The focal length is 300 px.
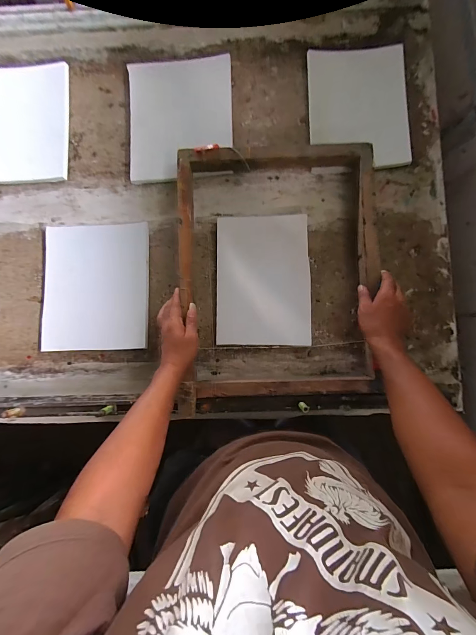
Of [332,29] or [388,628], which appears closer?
[388,628]

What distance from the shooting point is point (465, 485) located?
0.331 meters

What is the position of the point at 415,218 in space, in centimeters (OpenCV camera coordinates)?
(37.5, -20.9, 62.5)

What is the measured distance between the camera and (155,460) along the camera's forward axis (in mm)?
418

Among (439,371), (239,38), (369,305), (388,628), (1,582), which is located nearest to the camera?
(388,628)

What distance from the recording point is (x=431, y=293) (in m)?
0.622

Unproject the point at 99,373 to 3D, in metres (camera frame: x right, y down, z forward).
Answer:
(-0.292, 0.118, 0.625)

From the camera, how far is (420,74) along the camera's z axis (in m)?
0.629

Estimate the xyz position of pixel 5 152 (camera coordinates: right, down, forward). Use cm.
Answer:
(-50.8, -36.1, 64.7)

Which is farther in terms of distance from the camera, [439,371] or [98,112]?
[98,112]

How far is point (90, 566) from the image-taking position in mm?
264

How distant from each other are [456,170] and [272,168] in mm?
688

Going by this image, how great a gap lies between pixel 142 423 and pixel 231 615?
0.849 ft

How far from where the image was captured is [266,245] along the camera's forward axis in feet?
1.985

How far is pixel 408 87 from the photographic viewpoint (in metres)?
0.637

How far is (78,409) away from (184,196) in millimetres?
477

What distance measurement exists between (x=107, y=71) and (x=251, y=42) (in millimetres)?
328

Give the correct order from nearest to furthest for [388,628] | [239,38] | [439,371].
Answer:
1. [388,628]
2. [439,371]
3. [239,38]

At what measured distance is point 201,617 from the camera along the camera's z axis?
0.206 metres

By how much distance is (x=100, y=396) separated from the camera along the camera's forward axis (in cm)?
62.5

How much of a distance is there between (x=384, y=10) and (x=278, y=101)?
0.297 metres

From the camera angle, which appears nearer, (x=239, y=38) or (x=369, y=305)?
(x=369, y=305)

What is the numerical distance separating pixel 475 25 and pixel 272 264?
0.933 m
